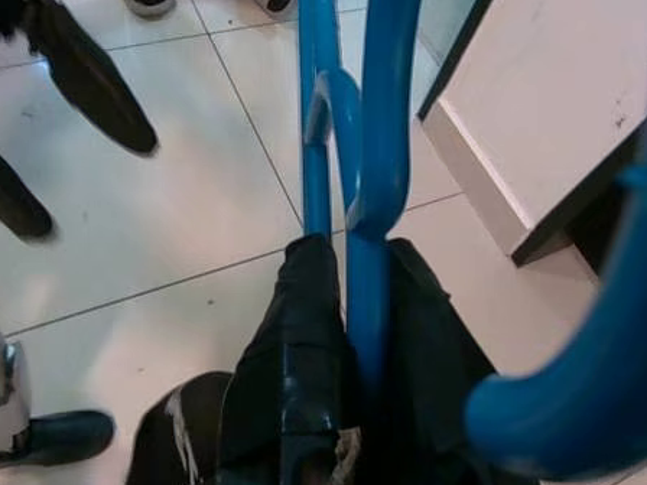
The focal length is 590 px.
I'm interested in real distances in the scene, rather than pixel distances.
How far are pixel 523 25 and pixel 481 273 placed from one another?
40.2 centimetres

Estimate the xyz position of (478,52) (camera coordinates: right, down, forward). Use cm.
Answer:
(26.4, -32.4, 97.7)

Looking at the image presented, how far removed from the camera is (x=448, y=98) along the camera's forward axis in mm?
1075

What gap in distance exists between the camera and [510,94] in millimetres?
961

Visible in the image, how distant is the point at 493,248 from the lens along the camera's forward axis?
1.010 metres

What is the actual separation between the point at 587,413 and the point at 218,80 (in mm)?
1072

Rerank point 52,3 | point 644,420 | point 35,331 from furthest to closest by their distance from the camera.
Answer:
point 35,331
point 52,3
point 644,420

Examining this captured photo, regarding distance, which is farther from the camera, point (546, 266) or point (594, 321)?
point (546, 266)

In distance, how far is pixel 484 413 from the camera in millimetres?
74

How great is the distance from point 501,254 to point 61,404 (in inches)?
28.40

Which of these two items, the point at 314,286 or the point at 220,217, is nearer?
the point at 314,286

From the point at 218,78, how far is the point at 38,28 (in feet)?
2.917

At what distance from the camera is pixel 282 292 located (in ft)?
0.264

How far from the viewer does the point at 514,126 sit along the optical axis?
978mm

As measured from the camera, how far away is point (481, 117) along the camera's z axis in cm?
103.2

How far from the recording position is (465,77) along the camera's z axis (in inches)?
40.20

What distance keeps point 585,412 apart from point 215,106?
1.035m

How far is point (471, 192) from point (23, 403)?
77.6cm

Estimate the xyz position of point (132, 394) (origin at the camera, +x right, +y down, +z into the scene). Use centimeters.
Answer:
(-26.2, 20.7, 80.0)

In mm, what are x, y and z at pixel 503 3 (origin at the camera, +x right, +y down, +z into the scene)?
(282, -376, 895)

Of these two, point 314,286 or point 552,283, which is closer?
point 314,286

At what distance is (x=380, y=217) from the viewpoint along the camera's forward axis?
0.075m

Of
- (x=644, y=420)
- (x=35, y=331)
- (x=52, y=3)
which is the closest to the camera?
(x=644, y=420)
